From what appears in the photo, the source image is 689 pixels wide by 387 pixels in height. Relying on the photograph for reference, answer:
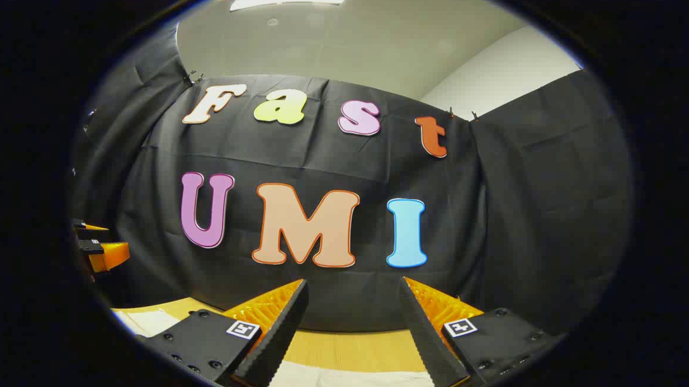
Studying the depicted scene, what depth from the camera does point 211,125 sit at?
0.612 meters

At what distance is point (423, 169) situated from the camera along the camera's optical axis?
0.781 metres

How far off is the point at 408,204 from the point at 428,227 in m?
0.138

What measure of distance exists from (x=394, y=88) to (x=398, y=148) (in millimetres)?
1964

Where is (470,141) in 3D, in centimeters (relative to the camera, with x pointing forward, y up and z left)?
(98.7, 39.0, -81.0)

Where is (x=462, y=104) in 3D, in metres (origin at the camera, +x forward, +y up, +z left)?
(1.403, 1.009, -1.140)

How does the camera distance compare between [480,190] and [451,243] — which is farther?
[480,190]

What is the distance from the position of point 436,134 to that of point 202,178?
3.623 feet

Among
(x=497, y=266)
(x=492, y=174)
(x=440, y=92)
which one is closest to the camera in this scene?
(x=497, y=266)

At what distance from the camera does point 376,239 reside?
631 millimetres

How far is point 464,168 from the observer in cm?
86.8

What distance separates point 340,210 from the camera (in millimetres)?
626

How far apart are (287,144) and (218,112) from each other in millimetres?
411

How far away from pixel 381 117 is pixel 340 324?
0.994 m

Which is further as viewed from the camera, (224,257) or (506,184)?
(506,184)

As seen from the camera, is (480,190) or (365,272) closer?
(365,272)

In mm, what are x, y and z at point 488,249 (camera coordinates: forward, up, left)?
(723, -319, -734)

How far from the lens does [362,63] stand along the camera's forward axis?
65.92 inches

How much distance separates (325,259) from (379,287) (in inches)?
8.60

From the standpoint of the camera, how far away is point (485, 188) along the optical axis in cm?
87.3

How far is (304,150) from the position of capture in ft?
2.224

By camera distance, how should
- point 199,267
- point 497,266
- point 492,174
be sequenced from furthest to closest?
point 492,174 > point 497,266 > point 199,267

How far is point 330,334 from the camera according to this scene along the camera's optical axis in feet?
1.692
